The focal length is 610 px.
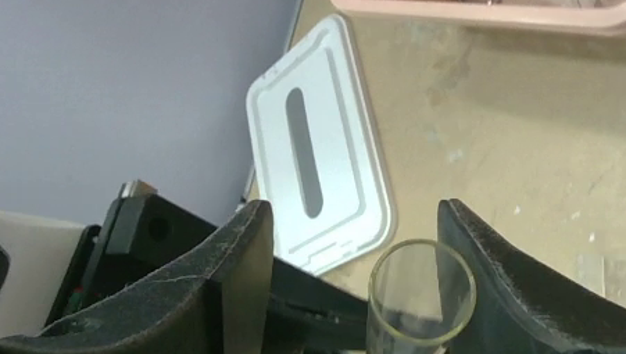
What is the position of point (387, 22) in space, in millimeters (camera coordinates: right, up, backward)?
(85, 172, -662)

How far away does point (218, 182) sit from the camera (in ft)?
2.931

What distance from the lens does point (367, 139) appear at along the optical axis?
0.663 meters

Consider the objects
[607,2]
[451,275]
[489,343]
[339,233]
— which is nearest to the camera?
[489,343]

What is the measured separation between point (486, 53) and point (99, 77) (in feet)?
1.531

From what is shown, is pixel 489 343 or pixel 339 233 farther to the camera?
pixel 339 233

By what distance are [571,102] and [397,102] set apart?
0.664 ft

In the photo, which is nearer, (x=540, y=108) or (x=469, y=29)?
(x=540, y=108)

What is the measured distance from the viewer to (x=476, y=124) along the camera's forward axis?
554 millimetres

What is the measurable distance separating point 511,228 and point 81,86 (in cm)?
52.7

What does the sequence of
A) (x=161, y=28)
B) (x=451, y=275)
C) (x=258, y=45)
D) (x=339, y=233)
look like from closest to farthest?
1. (x=451, y=275)
2. (x=339, y=233)
3. (x=161, y=28)
4. (x=258, y=45)

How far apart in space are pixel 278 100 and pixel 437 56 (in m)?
0.265

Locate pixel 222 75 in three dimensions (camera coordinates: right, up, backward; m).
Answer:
(-0.123, 0.141, -0.840)

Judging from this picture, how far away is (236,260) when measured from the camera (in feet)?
0.345

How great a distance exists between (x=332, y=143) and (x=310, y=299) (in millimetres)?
512

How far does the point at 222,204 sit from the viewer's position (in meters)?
0.910

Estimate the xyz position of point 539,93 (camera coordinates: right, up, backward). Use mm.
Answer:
(196, 72, -503)

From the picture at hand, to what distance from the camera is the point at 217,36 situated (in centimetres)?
81.6

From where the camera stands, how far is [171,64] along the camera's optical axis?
0.795m

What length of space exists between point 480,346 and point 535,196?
1.428 feet

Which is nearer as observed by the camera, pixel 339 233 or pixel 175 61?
pixel 339 233

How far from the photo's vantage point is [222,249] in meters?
0.109

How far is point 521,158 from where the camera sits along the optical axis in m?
0.514
